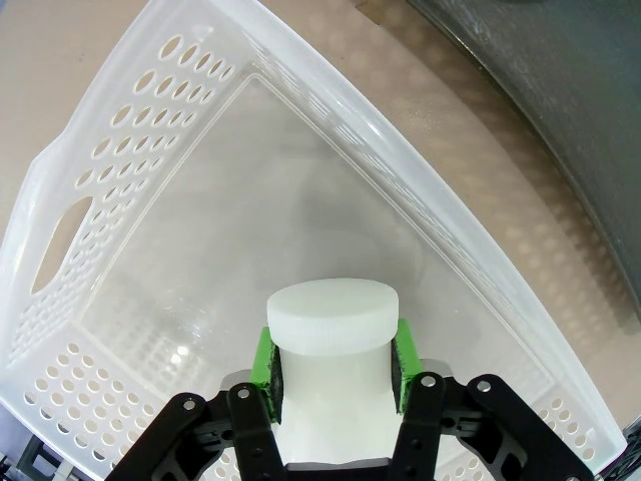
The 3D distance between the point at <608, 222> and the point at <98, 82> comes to 0.231 metres.
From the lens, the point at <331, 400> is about 0.125 metres away.
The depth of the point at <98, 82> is 0.071 metres.
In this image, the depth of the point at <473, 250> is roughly 0.088 metres.
